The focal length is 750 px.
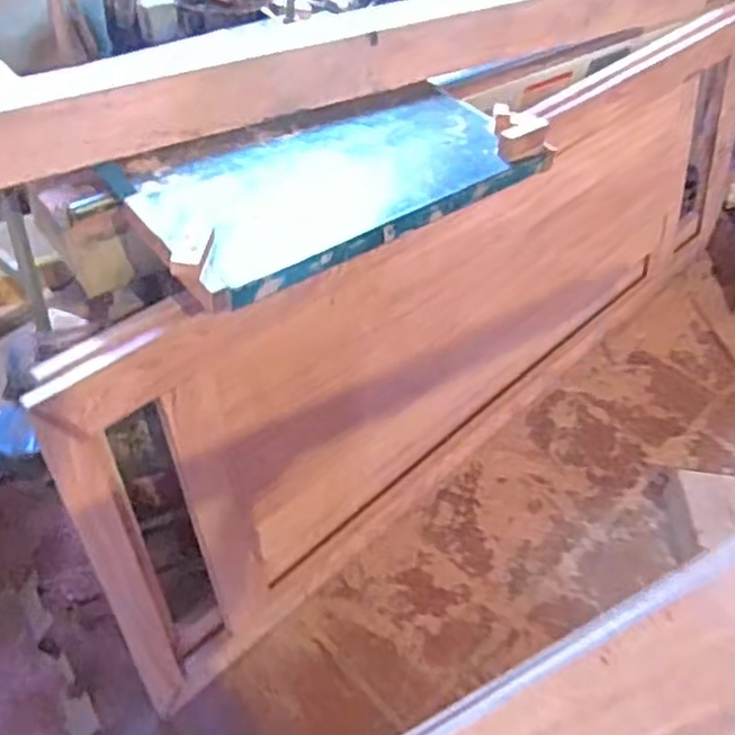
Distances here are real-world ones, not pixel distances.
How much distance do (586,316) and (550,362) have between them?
0.606 ft

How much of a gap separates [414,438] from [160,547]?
61.7cm

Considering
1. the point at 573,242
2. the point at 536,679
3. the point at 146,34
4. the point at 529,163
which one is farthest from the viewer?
the point at 573,242

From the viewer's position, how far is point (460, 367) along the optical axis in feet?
5.785

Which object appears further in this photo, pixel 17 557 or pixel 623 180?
pixel 623 180

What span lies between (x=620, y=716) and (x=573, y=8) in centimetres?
140.1

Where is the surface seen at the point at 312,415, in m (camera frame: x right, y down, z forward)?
(-0.104, 0.088, 1.392)

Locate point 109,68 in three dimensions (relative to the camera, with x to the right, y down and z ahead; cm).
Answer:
(-49.6, -57.6, 136.1)

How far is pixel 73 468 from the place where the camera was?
1.035 meters

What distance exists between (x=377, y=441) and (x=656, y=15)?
1091 mm

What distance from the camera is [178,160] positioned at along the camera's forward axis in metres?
1.119

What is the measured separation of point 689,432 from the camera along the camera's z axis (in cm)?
203.3

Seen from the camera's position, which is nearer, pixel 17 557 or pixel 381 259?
pixel 381 259

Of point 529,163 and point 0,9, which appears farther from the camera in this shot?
point 0,9

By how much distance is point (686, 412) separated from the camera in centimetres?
207.1

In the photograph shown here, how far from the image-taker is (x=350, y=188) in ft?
3.799

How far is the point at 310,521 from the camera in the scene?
1536mm

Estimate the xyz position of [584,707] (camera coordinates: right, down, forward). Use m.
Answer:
(0.103, 0.162, 0.387)

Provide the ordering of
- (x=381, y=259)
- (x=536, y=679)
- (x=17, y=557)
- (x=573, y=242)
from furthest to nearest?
(x=573, y=242)
(x=17, y=557)
(x=381, y=259)
(x=536, y=679)

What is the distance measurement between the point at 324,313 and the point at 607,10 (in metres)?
0.879

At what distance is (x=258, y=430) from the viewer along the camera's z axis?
1289 millimetres

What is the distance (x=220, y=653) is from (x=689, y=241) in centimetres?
187.8

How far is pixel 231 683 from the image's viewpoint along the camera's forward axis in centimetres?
148.1
